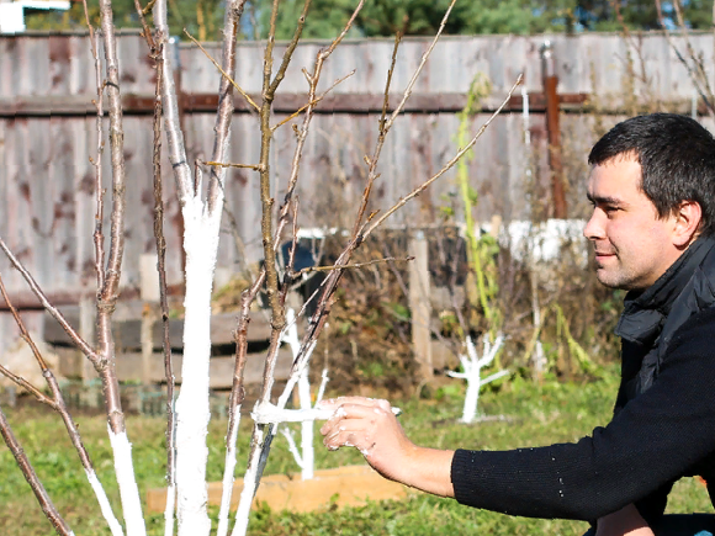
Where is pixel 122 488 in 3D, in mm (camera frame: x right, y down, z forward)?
(-492, 465, 2793)

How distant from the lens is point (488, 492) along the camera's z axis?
2.55m

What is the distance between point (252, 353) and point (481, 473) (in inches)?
274

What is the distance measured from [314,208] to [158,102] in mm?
7479

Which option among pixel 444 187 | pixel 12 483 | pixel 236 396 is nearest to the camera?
pixel 236 396

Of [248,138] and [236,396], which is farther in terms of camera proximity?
[248,138]

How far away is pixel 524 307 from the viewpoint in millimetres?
9426

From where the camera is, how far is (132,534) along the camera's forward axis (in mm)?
2752

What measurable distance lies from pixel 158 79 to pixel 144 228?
8.09 meters

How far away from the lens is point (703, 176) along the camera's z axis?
273 cm

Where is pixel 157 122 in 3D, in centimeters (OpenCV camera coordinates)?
(-40, -29, 272)

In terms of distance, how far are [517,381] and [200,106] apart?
3.36m

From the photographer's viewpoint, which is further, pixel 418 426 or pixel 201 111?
pixel 201 111

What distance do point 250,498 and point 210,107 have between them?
26.7 ft

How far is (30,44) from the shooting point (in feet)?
34.1

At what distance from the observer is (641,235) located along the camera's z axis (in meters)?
2.76

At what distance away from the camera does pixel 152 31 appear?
8.84ft

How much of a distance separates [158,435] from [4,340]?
2625 millimetres

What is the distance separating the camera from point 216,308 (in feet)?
33.5

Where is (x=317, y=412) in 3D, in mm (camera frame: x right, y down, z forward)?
(-76, 273, 2495)

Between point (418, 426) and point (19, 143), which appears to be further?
point (19, 143)

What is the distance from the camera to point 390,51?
11.0 meters

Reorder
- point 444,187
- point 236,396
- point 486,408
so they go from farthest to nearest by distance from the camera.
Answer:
point 444,187, point 486,408, point 236,396
